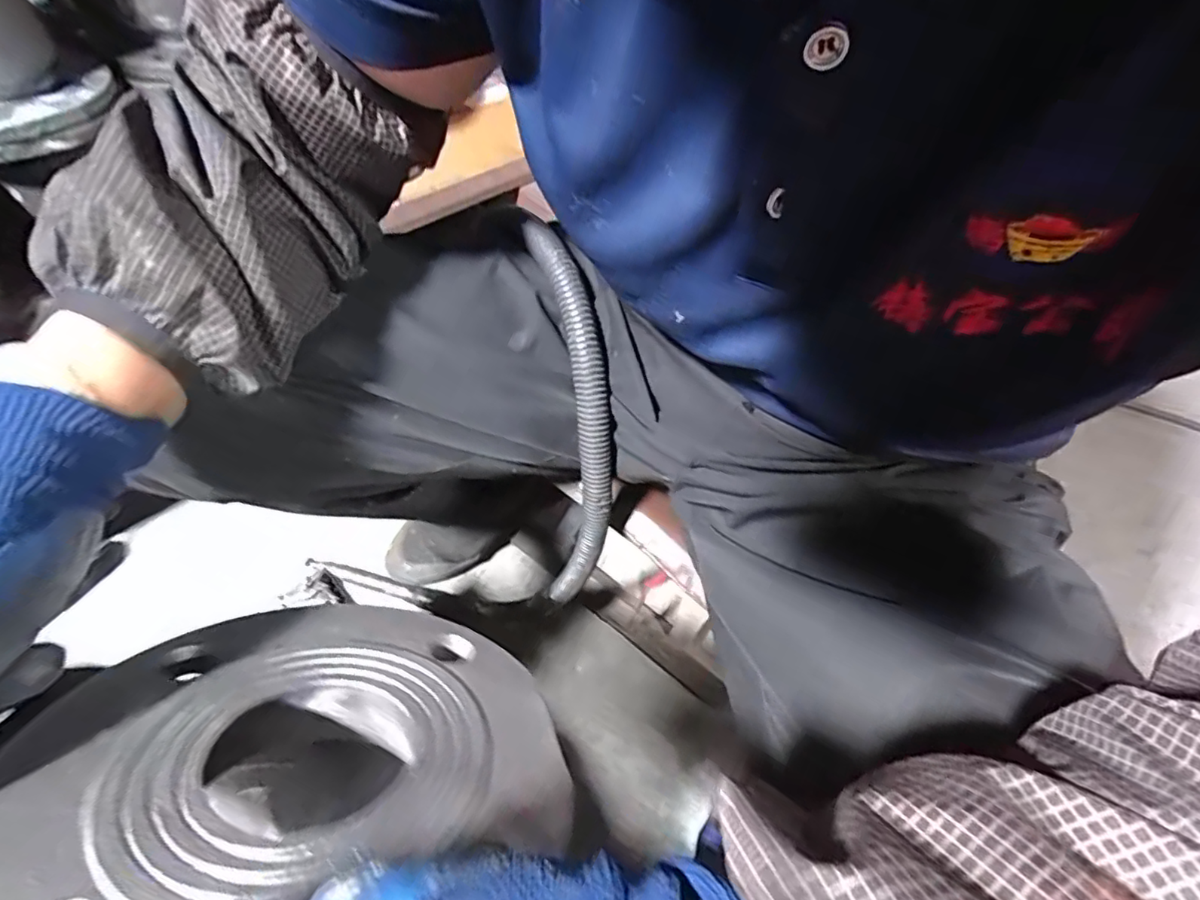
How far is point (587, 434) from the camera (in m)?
0.395
